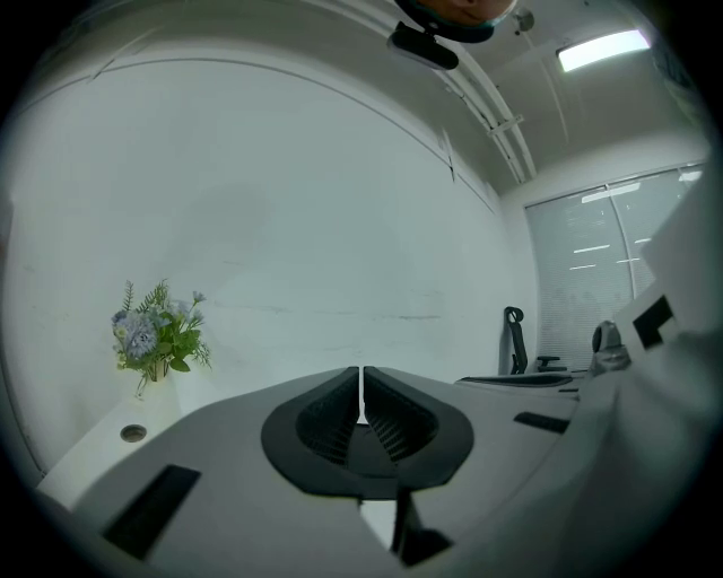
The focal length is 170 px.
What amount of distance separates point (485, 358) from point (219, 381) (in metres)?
1.51

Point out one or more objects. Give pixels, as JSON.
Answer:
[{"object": "flowers", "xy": [156, 339]}]

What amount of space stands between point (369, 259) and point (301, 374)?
0.41 metres

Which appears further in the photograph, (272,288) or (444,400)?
(272,288)

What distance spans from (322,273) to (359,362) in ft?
0.99

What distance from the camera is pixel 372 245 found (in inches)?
22.85

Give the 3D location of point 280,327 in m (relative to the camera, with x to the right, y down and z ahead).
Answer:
(-0.207, 0.104, 0.406)

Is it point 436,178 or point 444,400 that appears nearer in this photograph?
point 444,400

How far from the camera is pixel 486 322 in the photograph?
3.568 feet

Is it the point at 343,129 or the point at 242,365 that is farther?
the point at 343,129

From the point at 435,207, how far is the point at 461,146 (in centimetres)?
145.9

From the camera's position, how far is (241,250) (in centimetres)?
36.8

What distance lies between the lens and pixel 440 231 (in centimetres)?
82.5

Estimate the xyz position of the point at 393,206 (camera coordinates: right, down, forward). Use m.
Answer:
(0.131, -0.335, 0.657)

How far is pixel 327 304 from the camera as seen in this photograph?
47.8 centimetres

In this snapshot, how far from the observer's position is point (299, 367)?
421mm

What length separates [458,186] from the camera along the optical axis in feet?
3.47

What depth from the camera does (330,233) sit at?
50.1cm
